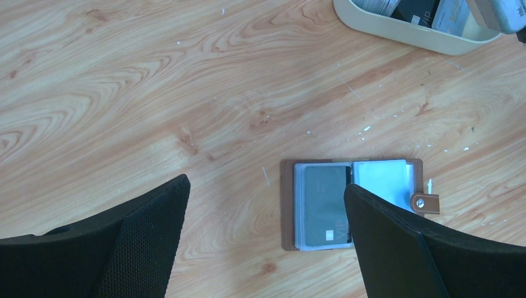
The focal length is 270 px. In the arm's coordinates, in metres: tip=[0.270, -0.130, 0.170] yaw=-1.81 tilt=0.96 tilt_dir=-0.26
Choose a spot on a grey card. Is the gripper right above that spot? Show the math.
Grey card: pixel (325, 178)
Going straight down, the gripper lands at: (262, 179)
Offset right in the image: about 0.069 m
Offset up in the image: about 0.003 m
Image right, in the arm's axes = (cos(yaw), sin(yaw)) = (cos(-1.81), sin(-1.81)) = (-0.237, -0.972)
Image up, in the arm's axes = (-sin(yaw), cos(yaw)) = (0.972, -0.237)
Move = offset right * image right + offset up * image up = 0.069 * (-0.237, -0.972) + 0.003 * (0.972, -0.237) = (-0.013, -0.068) m
Goal = tip + move = (0.270, -0.130) + (-0.013, -0.068) = (0.257, -0.198) m
Distance to move = sqrt((-0.013)^2 + (-0.068)^2) = 0.069 m
Lined up (within 0.02 m)? 0.069 >= 0.02, so no
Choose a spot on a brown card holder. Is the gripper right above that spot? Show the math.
Brown card holder: pixel (424, 201)
Going straight down, the gripper lands at: (262, 179)
Offset right in the image: about 0.171 m
Offset up in the image: about -0.019 m
Image right, in the arm's axes = (cos(yaw), sin(yaw)) = (cos(-1.81), sin(-1.81)) = (-0.237, -0.972)
Image up, in the arm's axes = (-sin(yaw), cos(yaw)) = (0.972, -0.237)
Move = offset right * image right + offset up * image up = 0.171 * (-0.237, -0.972) + (-0.019) * (0.972, -0.237) = (-0.059, -0.162) m
Goal = tip + move = (0.270, -0.130) + (-0.059, -0.162) = (0.211, -0.292) m
Distance to move = sqrt((-0.059)^2 + (-0.162)^2) = 0.172 m
Lined up (within 0.02 m)? 0.172 >= 0.02, so no
